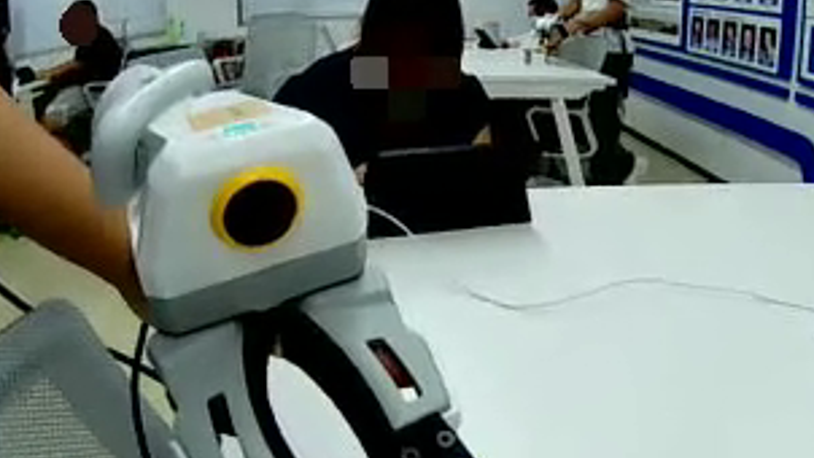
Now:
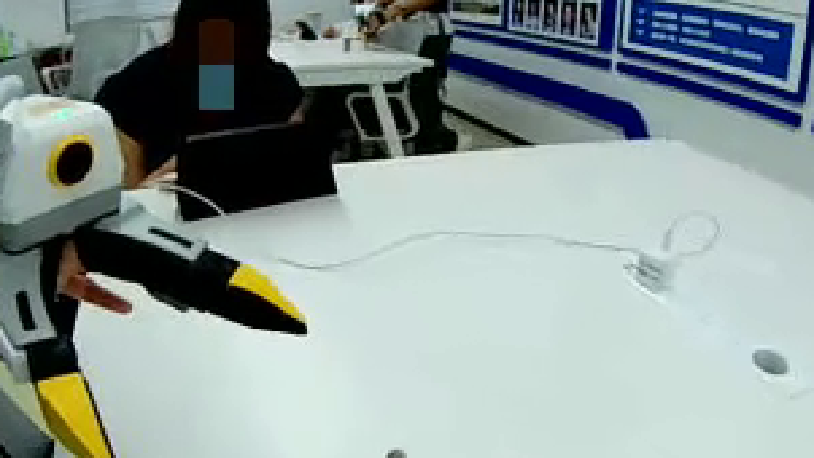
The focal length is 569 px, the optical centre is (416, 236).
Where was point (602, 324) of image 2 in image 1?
[804, 400]
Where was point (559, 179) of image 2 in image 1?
[758, 227]
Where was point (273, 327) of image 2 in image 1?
moved
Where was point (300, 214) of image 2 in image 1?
[492, 242]
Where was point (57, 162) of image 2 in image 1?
moved
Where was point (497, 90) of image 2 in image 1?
[676, 113]
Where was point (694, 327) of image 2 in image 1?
out of view
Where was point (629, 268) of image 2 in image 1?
out of view
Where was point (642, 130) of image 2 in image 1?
out of view
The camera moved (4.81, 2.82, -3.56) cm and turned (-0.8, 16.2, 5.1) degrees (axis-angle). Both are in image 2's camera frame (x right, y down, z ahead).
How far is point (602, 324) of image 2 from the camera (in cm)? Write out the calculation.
Match in image 1: (804, 400)
Lens distortion: too large to triangulate
Depth by eye ≈ 51.5 cm
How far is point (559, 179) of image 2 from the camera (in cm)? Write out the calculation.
Match in image 1: (758, 227)
Lens distortion: too large to triangulate
Depth by eye ≈ 91.3 cm
